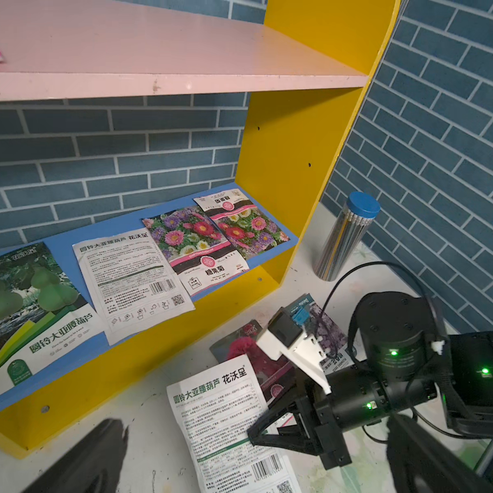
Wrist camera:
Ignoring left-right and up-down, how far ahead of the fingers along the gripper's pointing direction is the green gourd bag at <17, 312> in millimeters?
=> 200 mm.
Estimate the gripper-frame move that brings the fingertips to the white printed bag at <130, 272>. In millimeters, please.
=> Left: 175 mm, down: 99 mm, forward: 280 mm.
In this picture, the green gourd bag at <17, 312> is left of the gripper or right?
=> Left.
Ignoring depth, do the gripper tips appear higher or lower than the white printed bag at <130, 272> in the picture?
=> Lower.
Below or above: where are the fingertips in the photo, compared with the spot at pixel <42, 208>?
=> Below.
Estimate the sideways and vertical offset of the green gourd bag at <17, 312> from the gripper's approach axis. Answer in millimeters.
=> Left: 274 mm, down: 102 mm.
